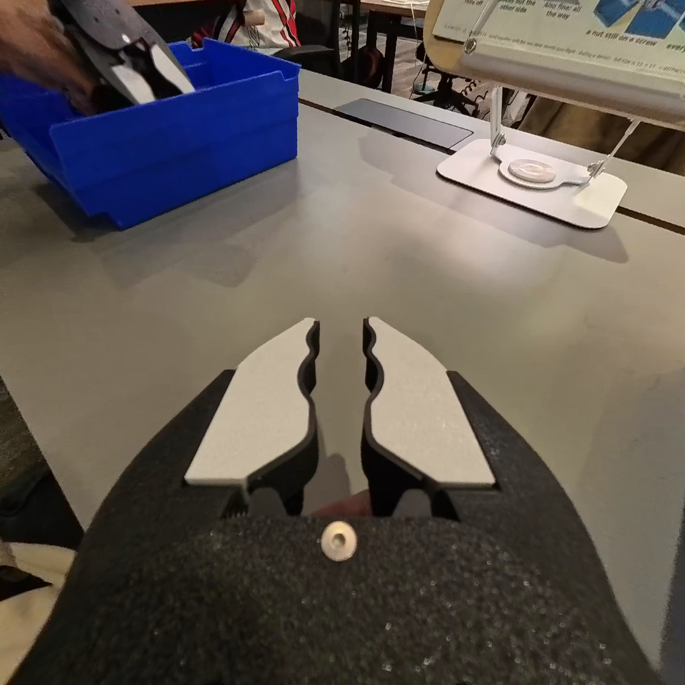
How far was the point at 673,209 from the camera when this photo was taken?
37.0 centimetres

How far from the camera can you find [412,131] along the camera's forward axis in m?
0.50

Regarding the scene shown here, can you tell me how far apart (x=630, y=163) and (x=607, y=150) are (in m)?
1.18

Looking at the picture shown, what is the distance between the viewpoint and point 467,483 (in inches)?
2.45

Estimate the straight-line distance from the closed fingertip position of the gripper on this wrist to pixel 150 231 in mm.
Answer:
303

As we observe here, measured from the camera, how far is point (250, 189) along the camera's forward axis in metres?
0.38

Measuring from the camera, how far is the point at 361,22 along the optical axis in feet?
9.28

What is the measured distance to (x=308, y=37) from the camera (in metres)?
1.19

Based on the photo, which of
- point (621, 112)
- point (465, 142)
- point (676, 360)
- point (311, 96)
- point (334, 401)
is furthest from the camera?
point (311, 96)

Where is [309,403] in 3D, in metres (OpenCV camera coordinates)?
(-0.009, 0.017, 0.081)

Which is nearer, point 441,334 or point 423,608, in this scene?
point 423,608

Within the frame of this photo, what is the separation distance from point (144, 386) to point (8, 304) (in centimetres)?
17.0

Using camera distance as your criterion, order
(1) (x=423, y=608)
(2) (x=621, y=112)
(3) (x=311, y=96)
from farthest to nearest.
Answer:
(3) (x=311, y=96)
(2) (x=621, y=112)
(1) (x=423, y=608)

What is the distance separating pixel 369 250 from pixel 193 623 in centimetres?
30.8

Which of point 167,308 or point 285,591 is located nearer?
point 285,591

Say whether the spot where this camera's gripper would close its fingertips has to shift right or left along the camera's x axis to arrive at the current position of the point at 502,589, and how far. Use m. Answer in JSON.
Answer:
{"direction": "right", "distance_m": 0.025}

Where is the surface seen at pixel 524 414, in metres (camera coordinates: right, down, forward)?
(0.131, 0.052, 0.207)

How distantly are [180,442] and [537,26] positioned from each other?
1.448ft

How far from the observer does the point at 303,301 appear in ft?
0.88

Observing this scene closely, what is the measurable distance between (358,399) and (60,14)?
0.41 meters

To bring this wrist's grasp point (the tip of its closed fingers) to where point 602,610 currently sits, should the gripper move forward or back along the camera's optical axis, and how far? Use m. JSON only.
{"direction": "back", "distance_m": 0.098}

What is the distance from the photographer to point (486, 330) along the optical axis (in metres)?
0.25

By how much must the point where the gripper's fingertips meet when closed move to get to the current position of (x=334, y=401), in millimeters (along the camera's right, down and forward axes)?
(-6, 53, 66)

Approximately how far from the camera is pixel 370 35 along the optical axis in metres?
2.26

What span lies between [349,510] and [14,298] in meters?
0.35

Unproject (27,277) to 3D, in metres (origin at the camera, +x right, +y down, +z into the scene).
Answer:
(-0.304, -0.063, 0.277)

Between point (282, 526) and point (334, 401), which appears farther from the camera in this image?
point (334, 401)
